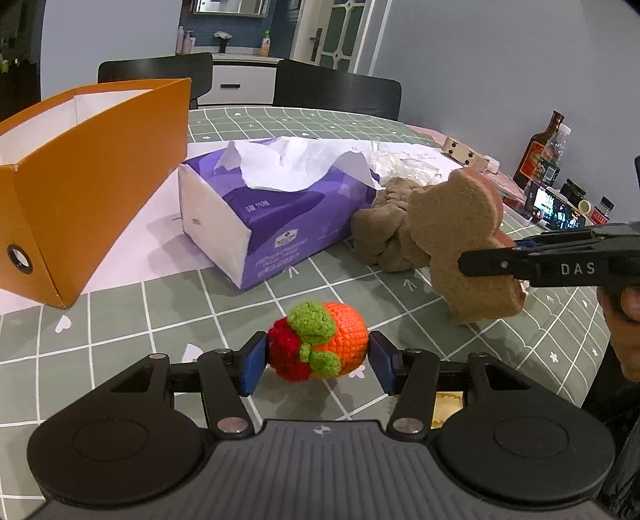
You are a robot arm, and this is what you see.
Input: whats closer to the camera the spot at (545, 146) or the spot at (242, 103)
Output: spot at (545, 146)
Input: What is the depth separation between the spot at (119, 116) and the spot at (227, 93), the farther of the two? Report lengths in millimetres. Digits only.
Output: 1528
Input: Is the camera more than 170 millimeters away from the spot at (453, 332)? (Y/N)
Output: Y.
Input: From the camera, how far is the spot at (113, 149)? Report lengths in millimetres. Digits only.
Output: 186
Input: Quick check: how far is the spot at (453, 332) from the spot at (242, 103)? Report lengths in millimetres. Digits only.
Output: 2101
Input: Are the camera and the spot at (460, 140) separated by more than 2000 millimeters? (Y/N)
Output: N.
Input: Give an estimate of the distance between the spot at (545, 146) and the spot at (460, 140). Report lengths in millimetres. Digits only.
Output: 375
